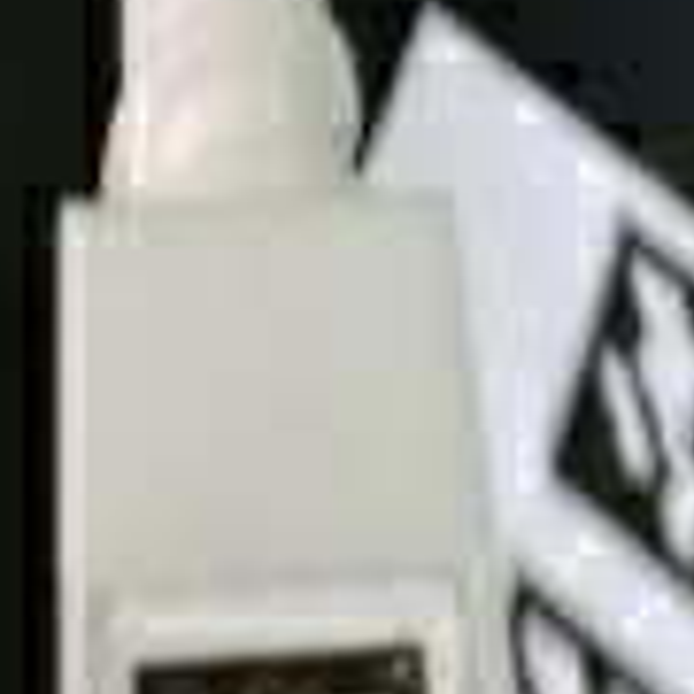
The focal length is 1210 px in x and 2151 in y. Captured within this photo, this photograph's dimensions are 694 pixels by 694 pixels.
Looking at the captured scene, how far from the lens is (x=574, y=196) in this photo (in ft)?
0.927

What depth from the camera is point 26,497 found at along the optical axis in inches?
9.36

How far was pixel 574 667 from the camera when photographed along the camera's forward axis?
244 millimetres

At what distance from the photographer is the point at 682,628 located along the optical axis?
0.251 metres

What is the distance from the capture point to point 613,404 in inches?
10.47

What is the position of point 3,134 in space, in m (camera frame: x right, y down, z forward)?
(-0.076, -0.027, 0.265)

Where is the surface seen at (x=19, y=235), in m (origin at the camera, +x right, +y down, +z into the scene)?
(-0.071, -0.014, 0.257)

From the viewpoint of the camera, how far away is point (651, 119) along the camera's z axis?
294mm

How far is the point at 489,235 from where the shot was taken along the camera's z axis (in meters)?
0.275

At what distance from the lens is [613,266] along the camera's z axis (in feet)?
0.912

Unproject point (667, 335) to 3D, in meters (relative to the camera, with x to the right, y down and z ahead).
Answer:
(0.069, -0.001, 0.274)

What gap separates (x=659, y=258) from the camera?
28.1 centimetres

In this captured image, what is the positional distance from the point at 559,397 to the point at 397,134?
0.164ft
